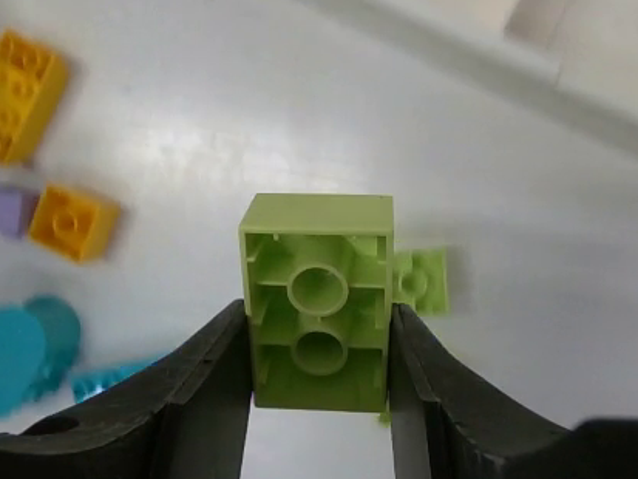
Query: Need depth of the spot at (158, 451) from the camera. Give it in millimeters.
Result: 73
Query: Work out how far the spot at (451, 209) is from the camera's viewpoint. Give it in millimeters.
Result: 294
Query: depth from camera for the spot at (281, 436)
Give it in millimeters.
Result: 316
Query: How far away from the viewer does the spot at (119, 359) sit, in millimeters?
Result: 329
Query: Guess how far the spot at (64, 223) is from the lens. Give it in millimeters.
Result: 307
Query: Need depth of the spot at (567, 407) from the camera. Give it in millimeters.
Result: 290
